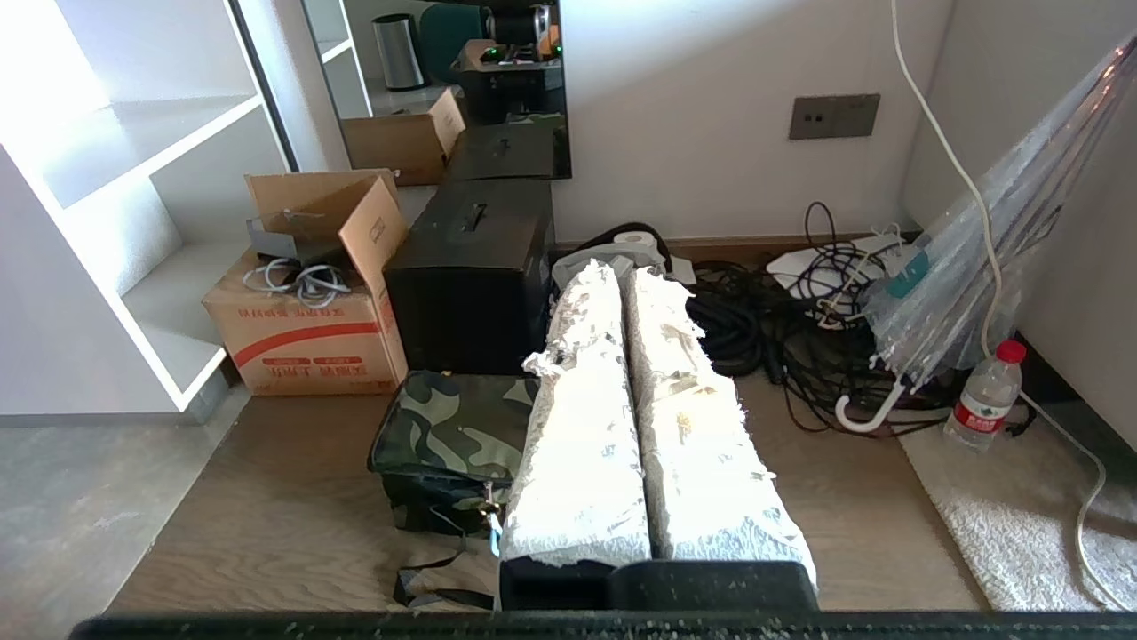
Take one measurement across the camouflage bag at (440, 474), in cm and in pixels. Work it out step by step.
True span ≈ 23.4 cm
Endpoints: (428, 530), (464, 375)
Span in the image = √((464 − 428)² + (530 − 375)²) = 159 px
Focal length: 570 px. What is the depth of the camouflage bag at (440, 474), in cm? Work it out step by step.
Depth = focal length × true span / span in the image = 570 × 23.4 / 159 = 83.9 cm
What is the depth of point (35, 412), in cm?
99.1
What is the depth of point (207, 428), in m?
1.08
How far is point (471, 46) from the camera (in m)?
2.32
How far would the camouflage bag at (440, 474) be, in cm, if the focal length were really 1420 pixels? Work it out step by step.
Depth = focal length × true span / span in the image = 1420 × 23.4 / 159 = 209.0 cm
